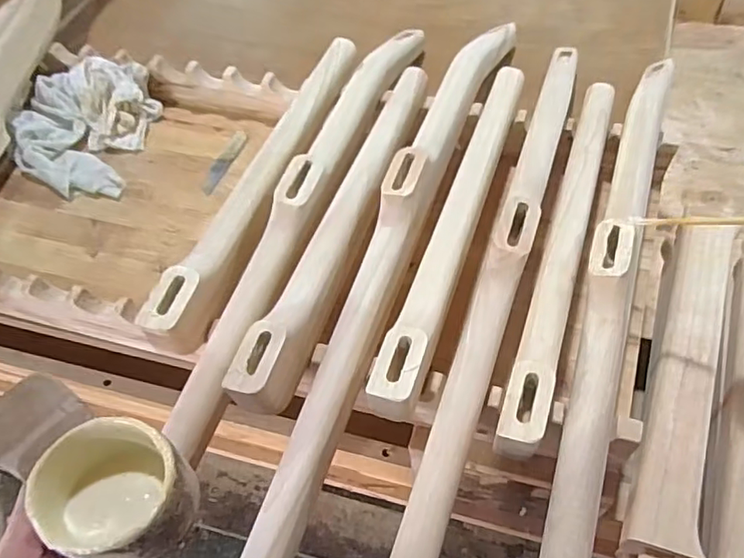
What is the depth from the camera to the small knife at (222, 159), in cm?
68.9
